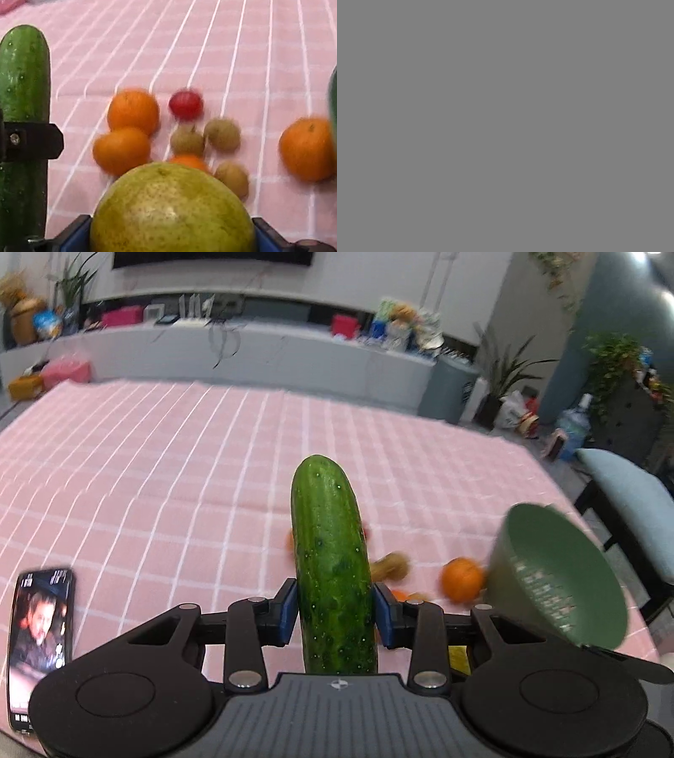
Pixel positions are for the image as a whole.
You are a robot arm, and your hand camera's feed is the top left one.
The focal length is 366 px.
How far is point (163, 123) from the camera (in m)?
0.330
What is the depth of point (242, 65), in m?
0.373
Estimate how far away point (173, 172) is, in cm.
12.2
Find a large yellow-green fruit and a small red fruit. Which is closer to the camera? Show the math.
Large yellow-green fruit: at (172, 235), depth ≈ 10.6 cm
Small red fruit: at (186, 103), depth ≈ 31.5 cm
Compare the depths: 10.6 < 31.5
Closer: large yellow-green fruit
